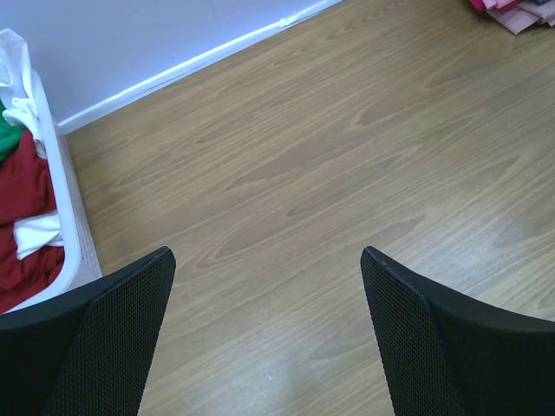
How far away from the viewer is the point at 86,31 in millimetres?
463

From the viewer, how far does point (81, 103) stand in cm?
53.7

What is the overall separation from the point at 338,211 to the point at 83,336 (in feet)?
1.09

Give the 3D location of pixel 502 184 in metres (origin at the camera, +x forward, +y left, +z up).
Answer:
(0.375, -0.248, 0.031)

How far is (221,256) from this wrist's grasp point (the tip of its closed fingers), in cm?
24.8

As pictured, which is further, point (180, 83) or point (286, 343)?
point (180, 83)

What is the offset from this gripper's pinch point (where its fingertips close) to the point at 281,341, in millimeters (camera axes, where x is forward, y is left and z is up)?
(187, -8, -109)

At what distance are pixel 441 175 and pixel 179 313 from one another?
334 millimetres

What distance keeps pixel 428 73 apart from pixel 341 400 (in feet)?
1.39

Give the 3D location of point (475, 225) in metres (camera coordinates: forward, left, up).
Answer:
(0.359, -0.209, -0.015)

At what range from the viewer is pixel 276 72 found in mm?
511

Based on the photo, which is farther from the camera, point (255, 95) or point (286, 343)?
point (255, 95)

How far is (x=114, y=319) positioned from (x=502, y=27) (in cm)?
61.0

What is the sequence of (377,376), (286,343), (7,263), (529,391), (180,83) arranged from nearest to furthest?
(529,391) → (377,376) → (286,343) → (7,263) → (180,83)

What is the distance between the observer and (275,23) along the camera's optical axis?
56.9 cm

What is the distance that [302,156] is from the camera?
0.43 metres

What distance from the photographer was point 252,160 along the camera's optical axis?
1.451ft

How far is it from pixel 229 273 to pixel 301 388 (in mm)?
138

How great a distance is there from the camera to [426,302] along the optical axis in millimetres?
85

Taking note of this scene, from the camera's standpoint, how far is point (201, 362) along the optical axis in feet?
1.11

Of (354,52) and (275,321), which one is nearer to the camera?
(275,321)

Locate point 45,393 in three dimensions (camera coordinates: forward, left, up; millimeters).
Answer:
(69, 48, -37)

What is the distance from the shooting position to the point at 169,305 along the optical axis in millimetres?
371

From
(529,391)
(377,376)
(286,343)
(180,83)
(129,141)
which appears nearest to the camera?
(529,391)

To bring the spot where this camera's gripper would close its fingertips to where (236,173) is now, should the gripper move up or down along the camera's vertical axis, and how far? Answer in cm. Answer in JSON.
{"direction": "up", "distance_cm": 6.8}

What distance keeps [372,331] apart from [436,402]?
0.26m

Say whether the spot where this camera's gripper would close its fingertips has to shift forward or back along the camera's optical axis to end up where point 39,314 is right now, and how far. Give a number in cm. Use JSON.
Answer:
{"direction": "back", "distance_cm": 7.2}
